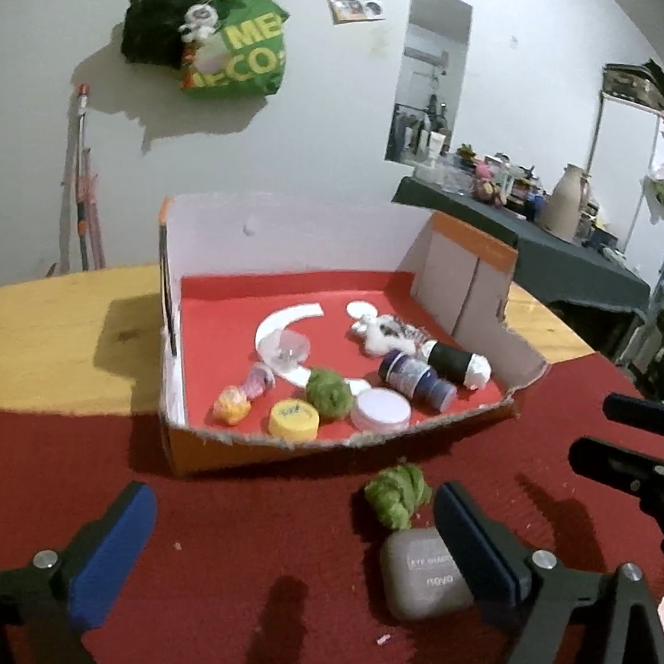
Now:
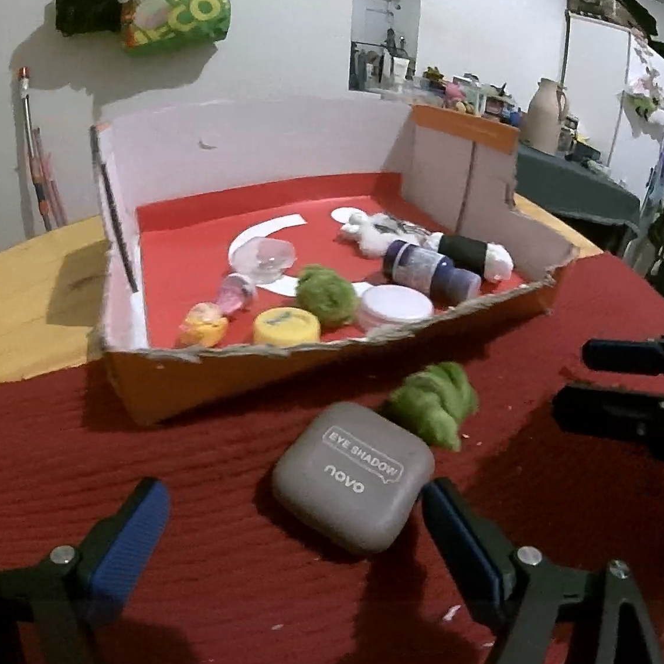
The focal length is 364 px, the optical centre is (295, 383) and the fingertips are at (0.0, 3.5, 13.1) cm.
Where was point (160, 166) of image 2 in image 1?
[206, 243]
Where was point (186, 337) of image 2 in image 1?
[217, 414]
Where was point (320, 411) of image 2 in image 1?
[313, 486]
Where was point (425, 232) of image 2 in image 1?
[422, 338]
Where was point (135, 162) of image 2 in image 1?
[186, 238]
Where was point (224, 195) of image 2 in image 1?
[258, 276]
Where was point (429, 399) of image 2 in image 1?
[391, 496]
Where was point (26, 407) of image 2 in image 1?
[75, 440]
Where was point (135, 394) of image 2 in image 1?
[180, 457]
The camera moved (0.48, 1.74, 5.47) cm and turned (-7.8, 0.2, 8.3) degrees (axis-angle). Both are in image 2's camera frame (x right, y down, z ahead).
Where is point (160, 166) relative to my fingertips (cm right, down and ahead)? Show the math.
In image 1: (206, 243)
Lens distortion: too large to triangulate
Depth ≈ 24.0 cm
Right of the camera ≈ -10.9 cm
Down from the camera ≈ -17.6 cm
Offset = (right, down, depth) - fingertips = (-10.9, -17.6, 24.0) - (0.0, 3.5, 13.1) = (-10.9, -21.1, 10.9) cm
Is that point where the fingertips would close? no
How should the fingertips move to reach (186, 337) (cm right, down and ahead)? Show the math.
In image 1: (217, 414)
Lens distortion: too large to triangulate
Depth ≈ 16.3 cm
Right of the camera ≈ -5.1 cm
Down from the camera ≈ -2.2 cm
Offset = (right, down, depth) - fingertips = (-5.1, -2.2, 16.3) - (0.0, 3.5, 13.1) = (-5.1, -5.7, 3.2) cm
Is that point where the fingertips would close? no
